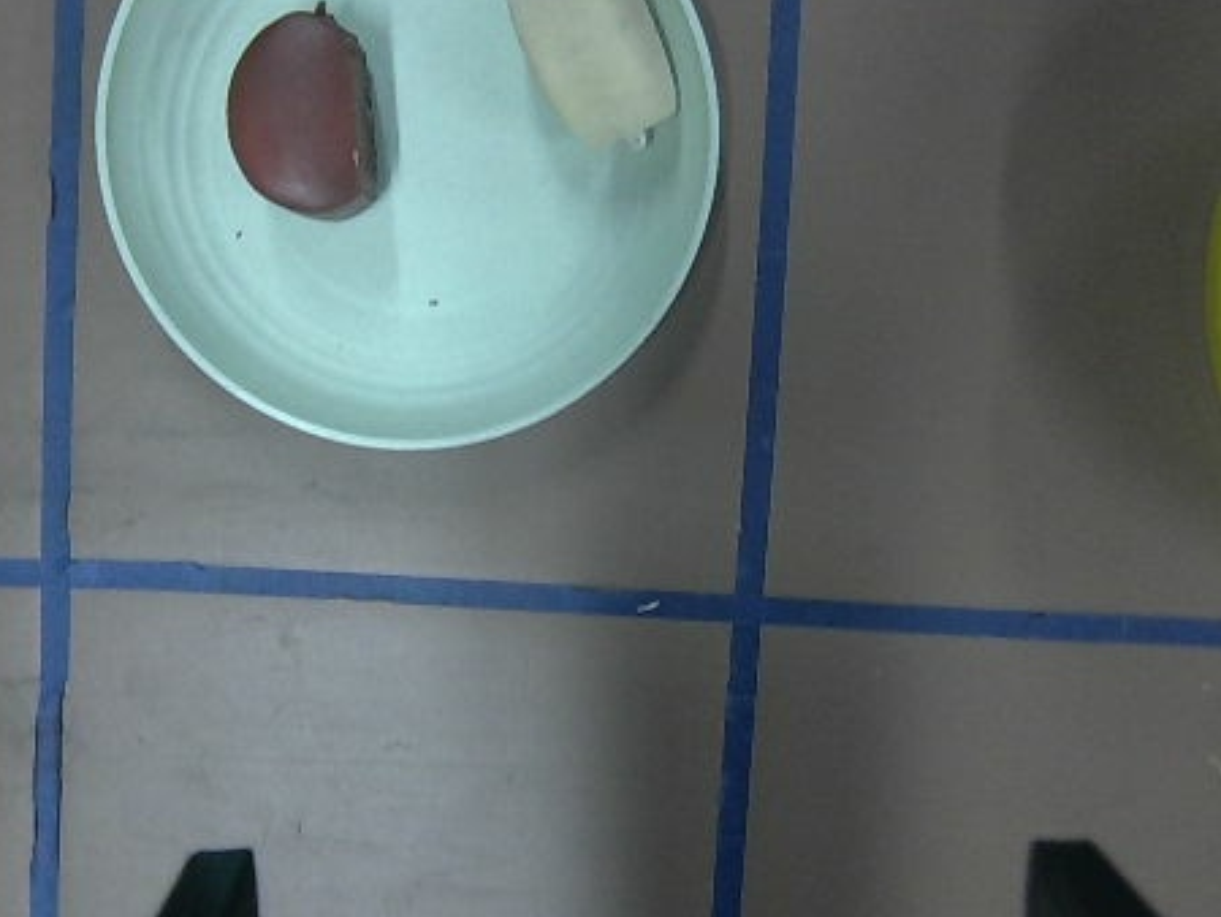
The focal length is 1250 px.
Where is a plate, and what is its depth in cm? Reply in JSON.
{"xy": [440, 318], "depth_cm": 42.9}
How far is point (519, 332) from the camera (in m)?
0.43
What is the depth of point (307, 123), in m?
0.39
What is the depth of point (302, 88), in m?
0.38
